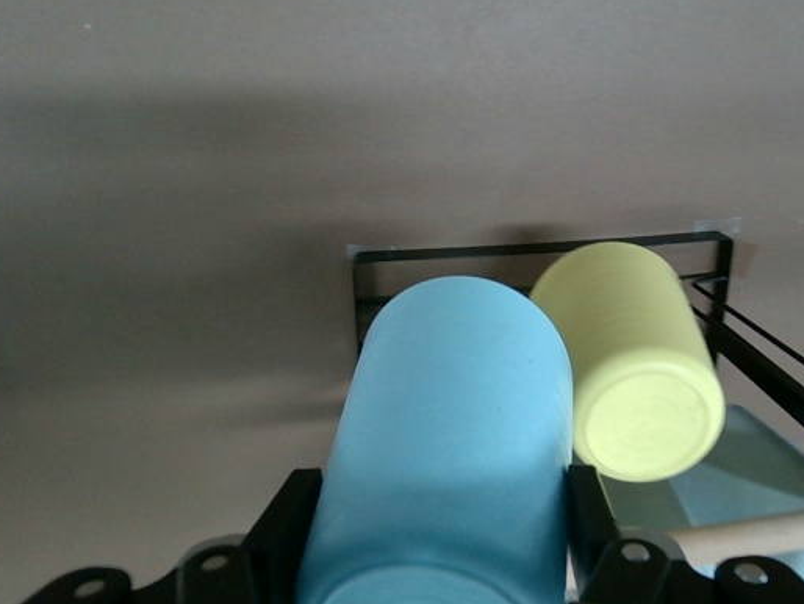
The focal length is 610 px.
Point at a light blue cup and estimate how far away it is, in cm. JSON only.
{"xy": [438, 534], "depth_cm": 11.0}
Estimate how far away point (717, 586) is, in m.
0.11
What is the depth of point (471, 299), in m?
0.17
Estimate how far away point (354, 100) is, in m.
0.31
